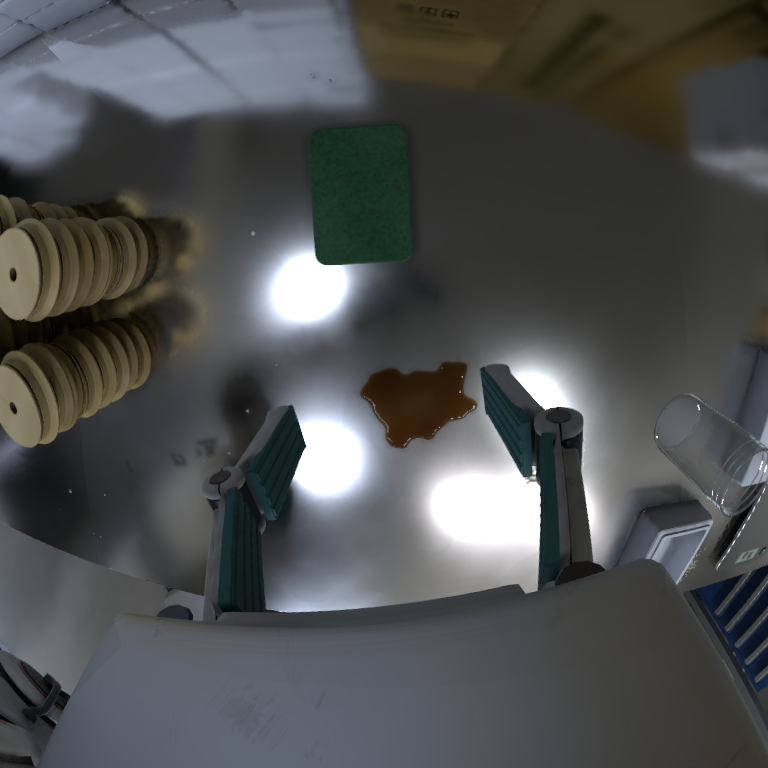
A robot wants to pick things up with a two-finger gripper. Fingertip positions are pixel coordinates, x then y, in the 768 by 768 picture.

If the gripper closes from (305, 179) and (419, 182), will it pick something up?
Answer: Yes

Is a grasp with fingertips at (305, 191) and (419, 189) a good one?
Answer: Yes

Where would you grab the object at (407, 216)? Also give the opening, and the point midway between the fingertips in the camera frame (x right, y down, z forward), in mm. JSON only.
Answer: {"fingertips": [[303, 202], [424, 194]], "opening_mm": 86, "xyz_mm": [-15, -132, 252]}

